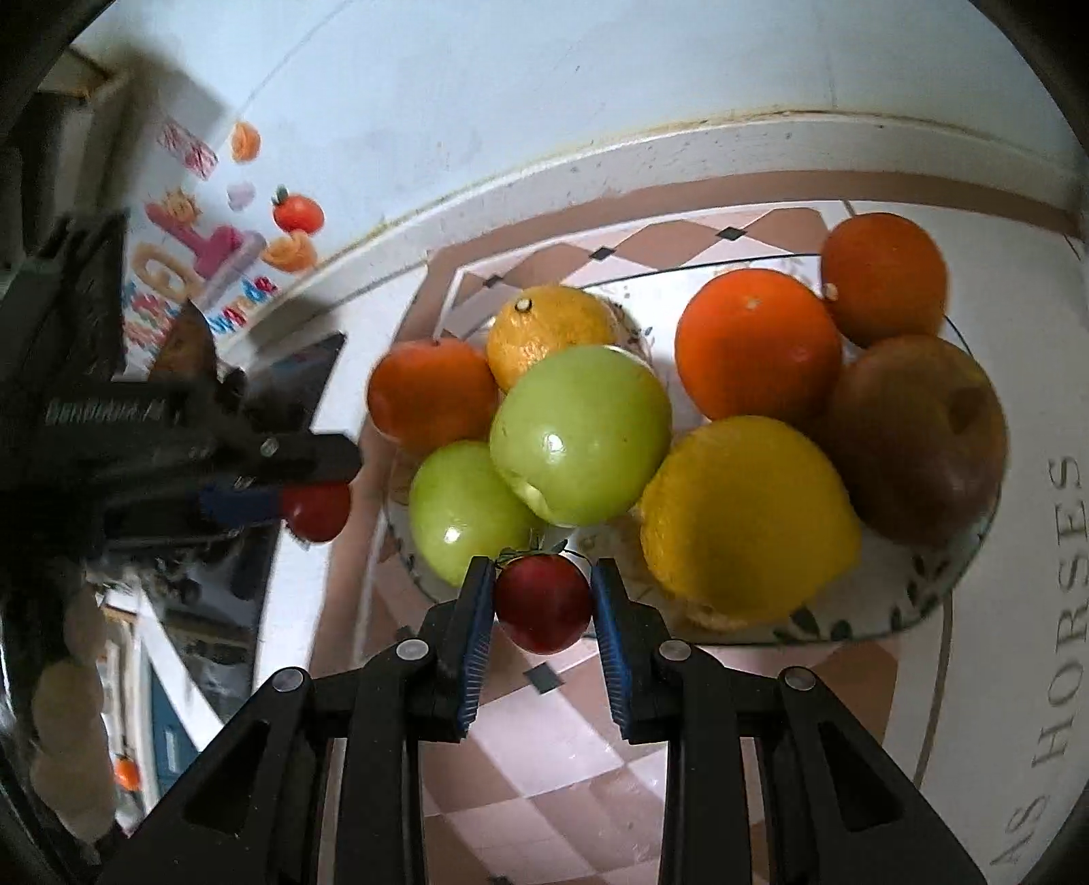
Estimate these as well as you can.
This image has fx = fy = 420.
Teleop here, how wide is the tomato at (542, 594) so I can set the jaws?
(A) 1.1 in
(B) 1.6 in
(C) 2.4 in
A

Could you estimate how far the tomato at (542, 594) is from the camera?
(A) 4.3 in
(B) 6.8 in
A

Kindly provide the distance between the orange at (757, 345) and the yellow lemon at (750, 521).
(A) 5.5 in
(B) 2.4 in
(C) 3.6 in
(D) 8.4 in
B

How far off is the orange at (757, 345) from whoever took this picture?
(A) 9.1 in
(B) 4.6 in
B

